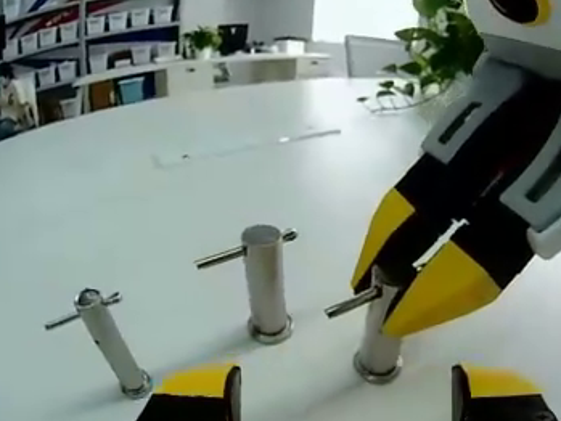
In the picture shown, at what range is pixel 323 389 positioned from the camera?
15.2 cm

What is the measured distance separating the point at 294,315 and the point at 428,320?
98 mm

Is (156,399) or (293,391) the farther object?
(293,391)

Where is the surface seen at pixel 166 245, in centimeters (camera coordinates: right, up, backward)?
(-9.5, -2.7, -27.0)

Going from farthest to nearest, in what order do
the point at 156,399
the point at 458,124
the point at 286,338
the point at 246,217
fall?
the point at 246,217 > the point at 286,338 > the point at 458,124 > the point at 156,399

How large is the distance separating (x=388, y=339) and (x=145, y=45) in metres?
5.317

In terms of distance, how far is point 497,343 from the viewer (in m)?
0.162

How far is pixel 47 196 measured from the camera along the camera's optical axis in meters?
0.366

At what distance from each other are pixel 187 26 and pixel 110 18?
4.075 ft

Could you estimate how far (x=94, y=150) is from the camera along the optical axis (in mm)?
521

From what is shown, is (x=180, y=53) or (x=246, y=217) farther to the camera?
(x=180, y=53)

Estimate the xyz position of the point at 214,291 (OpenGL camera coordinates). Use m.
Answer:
(-0.045, -0.053, -0.219)

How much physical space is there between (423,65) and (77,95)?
2.860 m

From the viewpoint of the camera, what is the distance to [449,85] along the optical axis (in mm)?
690

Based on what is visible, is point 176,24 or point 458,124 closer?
point 458,124

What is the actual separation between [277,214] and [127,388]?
7.93 inches

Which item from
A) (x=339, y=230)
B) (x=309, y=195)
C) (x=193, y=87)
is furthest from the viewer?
(x=193, y=87)

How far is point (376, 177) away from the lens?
380 millimetres

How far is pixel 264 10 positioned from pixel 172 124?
545.9 cm

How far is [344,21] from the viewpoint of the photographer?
11.863ft

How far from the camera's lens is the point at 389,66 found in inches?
30.82

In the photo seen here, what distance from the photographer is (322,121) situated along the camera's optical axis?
618 mm

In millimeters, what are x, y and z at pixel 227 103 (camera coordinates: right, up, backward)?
(-135, 258, -798)
